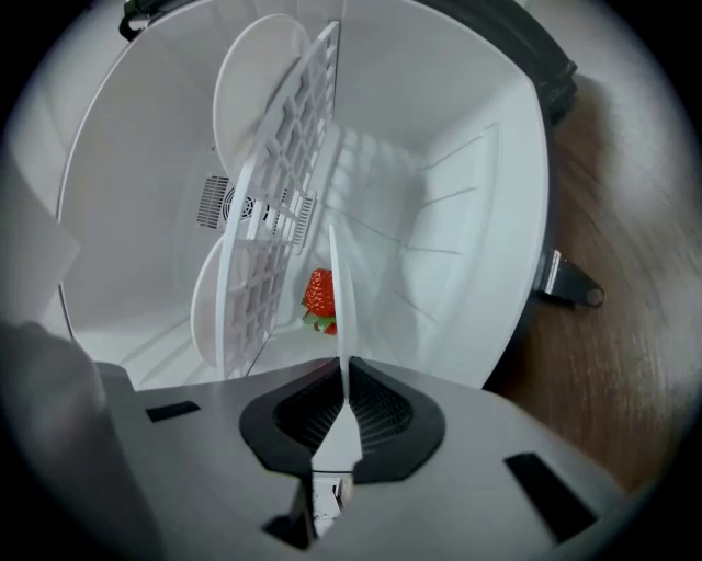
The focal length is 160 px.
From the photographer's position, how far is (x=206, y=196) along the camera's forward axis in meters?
0.213

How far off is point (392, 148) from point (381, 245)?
0.544 ft

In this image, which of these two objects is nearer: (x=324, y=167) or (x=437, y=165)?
(x=437, y=165)

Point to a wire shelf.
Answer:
[280,186]

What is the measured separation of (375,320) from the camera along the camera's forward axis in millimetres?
276

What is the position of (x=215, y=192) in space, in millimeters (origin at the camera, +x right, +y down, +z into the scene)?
(-226, -146, 214)

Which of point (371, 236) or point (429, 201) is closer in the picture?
point (429, 201)

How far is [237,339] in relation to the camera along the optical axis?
0.127 m

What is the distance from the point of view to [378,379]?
0.077m

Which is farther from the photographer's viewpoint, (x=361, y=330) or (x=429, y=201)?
(x=361, y=330)

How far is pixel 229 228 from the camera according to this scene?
87mm

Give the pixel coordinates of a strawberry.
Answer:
(318, 294)

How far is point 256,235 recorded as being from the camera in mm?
119

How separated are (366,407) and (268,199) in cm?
16.4

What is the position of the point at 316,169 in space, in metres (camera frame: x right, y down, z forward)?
(-0.052, -0.172, 0.229)

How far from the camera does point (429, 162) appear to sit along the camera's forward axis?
0.209 metres

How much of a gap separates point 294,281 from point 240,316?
0.138 metres

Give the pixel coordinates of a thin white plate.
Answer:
(344, 318)

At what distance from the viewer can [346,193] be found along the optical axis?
0.795 ft

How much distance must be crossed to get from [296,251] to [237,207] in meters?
0.172
